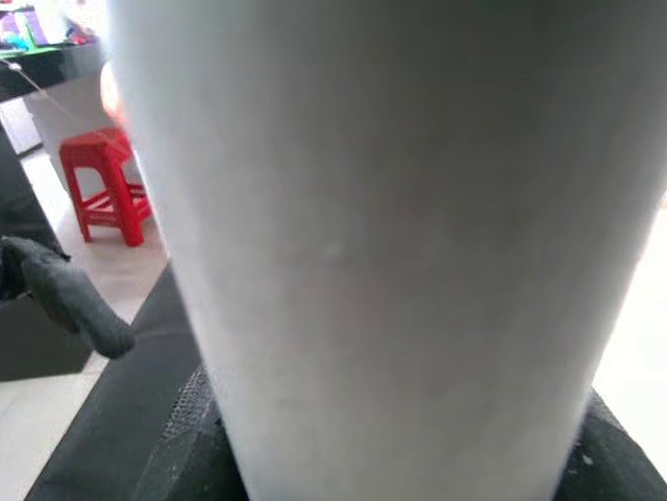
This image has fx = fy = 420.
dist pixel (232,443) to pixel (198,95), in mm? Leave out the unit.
49

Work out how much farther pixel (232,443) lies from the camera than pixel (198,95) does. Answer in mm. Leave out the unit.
21

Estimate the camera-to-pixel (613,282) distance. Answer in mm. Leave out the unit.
50

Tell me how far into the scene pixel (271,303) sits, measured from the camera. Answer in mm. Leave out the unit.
50

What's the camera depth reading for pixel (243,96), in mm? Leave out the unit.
40

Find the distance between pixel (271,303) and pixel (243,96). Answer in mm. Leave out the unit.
23

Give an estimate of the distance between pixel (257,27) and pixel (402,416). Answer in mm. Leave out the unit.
49

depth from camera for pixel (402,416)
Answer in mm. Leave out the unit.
56

